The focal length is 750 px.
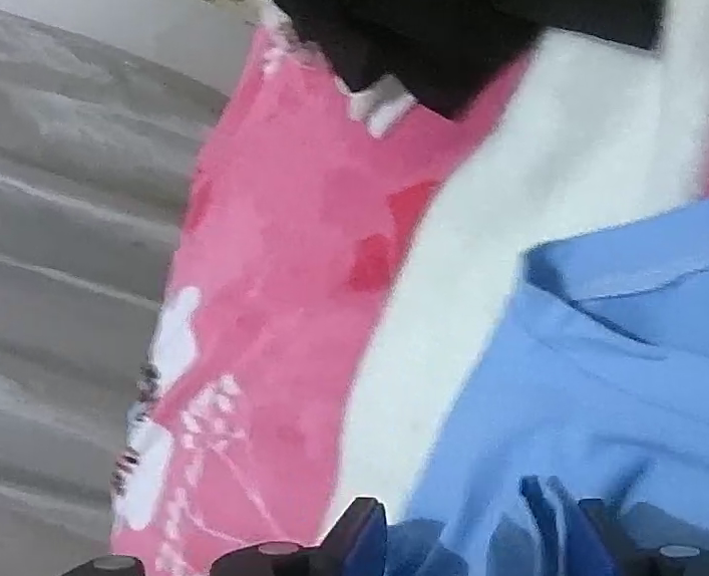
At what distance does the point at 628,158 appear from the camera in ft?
0.626

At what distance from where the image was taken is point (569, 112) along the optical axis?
0.694 feet

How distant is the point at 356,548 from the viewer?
4.46 inches

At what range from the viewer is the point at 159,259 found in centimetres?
145.8

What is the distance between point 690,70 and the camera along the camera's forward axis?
0.169 m
